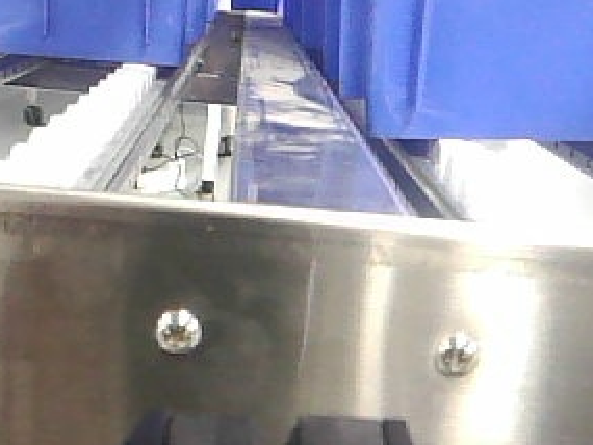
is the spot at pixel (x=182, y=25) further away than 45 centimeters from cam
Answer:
Yep.
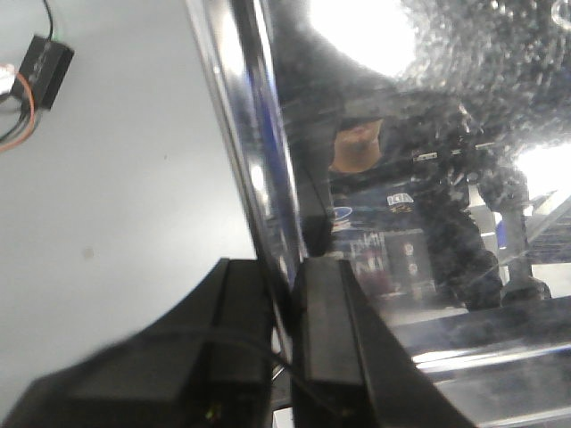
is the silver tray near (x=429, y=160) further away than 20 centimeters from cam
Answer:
Nope.
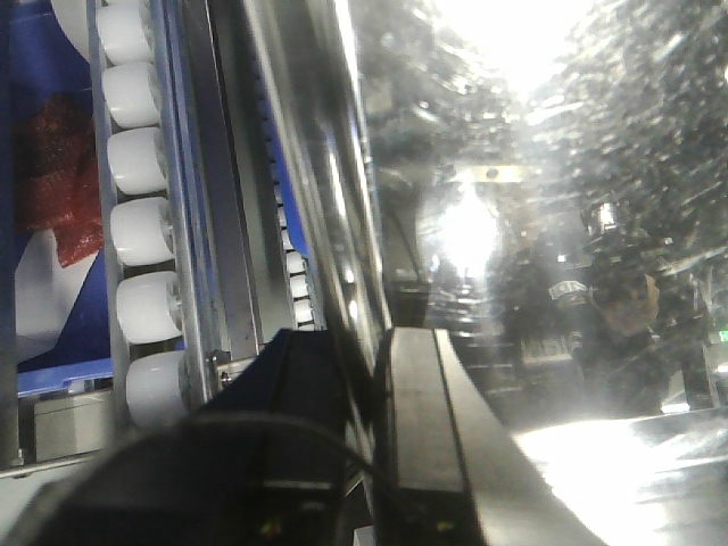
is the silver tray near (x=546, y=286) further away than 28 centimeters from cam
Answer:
Nope.
